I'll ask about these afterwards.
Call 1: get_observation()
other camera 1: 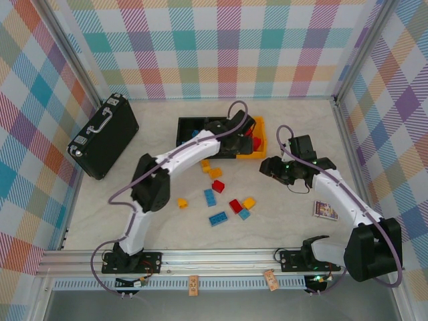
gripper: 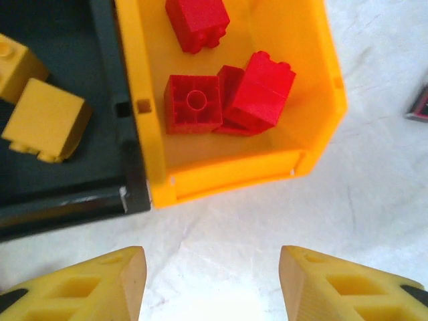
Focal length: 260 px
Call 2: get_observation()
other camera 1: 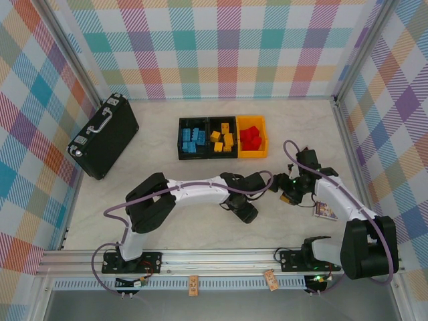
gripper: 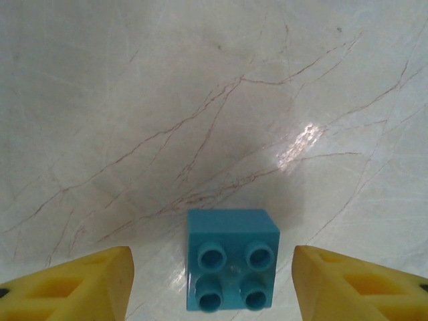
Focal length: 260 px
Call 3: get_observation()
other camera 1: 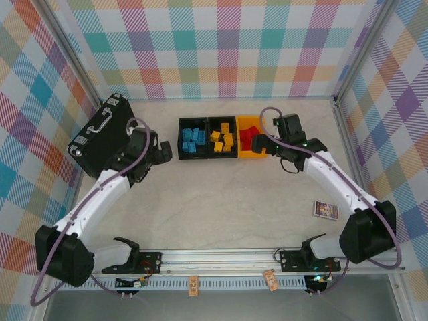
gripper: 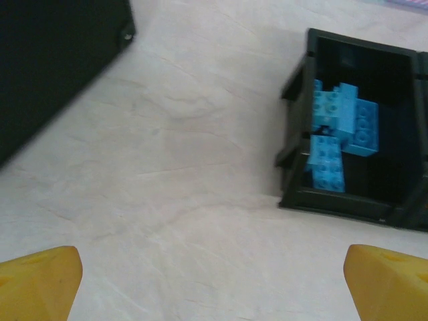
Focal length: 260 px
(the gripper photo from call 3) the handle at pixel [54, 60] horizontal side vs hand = Left.
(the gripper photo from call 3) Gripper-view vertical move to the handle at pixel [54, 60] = Up.
